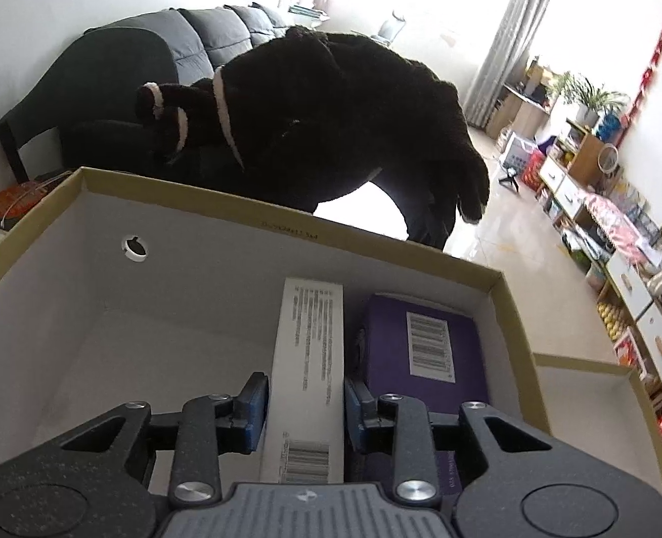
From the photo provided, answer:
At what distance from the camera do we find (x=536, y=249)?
7.194 feet

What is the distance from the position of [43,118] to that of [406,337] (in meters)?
1.002

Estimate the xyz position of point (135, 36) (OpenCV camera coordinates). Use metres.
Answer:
(-0.420, -0.527, 0.642)

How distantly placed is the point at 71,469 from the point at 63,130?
105.8cm

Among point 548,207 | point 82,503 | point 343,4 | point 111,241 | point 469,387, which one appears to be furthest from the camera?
point 343,4

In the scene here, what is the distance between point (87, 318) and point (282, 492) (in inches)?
7.65

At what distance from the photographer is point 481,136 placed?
382.1cm

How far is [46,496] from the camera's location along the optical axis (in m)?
0.042

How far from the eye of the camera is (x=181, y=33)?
111.4 cm

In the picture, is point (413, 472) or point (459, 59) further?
point (459, 59)

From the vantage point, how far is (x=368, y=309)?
168 mm

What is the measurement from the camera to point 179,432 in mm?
72

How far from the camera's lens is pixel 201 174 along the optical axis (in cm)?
66.2

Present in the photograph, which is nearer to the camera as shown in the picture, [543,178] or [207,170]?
[207,170]

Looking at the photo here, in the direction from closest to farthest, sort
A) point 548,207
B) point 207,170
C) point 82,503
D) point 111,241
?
point 82,503 < point 111,241 < point 207,170 < point 548,207

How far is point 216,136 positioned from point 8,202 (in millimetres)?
561

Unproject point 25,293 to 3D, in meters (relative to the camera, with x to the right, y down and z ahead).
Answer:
(-0.139, 0.009, 0.132)

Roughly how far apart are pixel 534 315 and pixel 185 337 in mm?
1823

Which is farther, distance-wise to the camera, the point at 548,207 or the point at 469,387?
the point at 548,207

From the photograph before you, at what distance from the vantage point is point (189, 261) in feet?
0.595

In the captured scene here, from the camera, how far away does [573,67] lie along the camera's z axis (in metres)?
2.713

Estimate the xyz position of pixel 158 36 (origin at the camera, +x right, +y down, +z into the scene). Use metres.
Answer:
(-0.365, -0.519, 0.655)

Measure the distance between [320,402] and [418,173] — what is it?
2.152 feet
